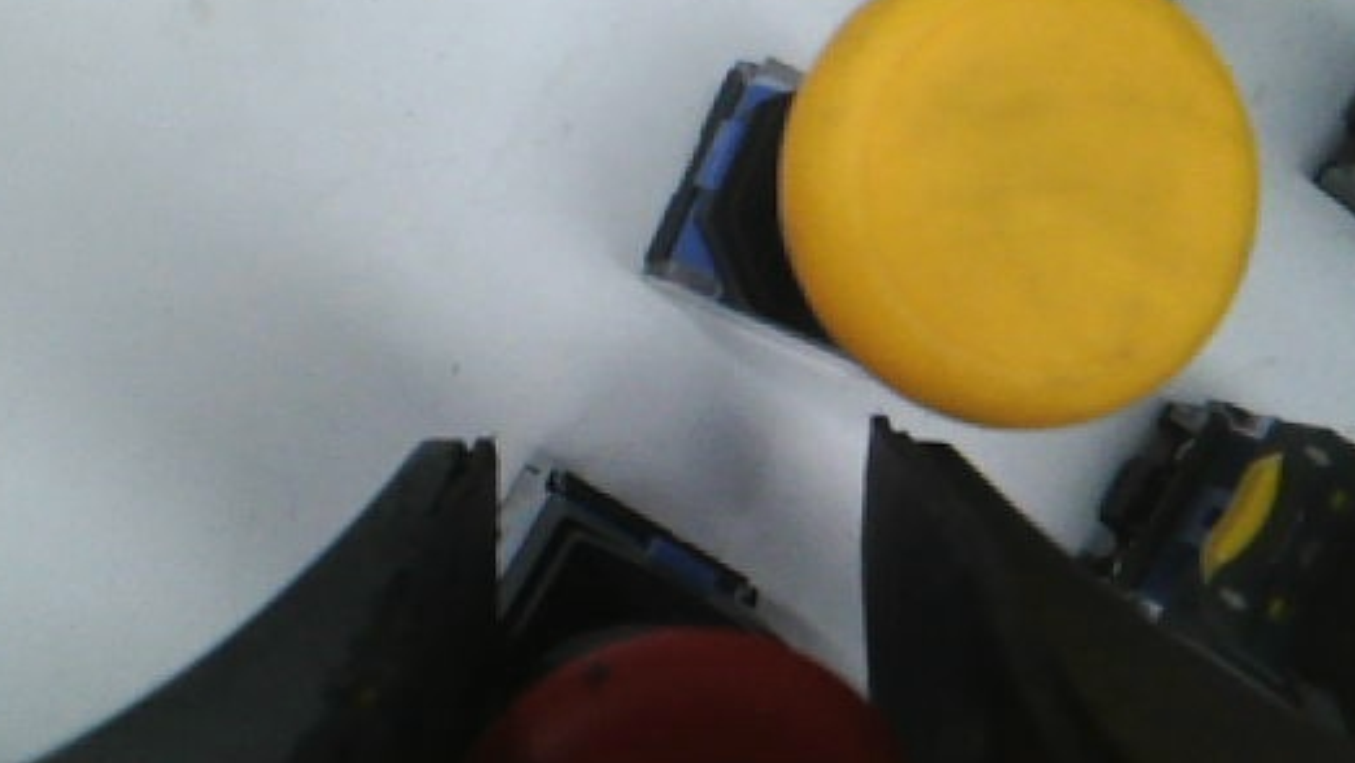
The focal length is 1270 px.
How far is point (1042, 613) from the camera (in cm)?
8.9
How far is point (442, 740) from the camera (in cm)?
10.2
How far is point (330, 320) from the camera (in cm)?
16.2
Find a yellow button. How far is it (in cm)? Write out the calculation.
Position in the image: (1021, 144)
Edge pixels: (782, 184), (1255, 184)
Apparent span = 1255 - 782 = 473 px
True span: about 3.7 cm
Distance from the camera = focal length * true span / apparent span = 1270 * 3.7 / 473 = 9.9 cm
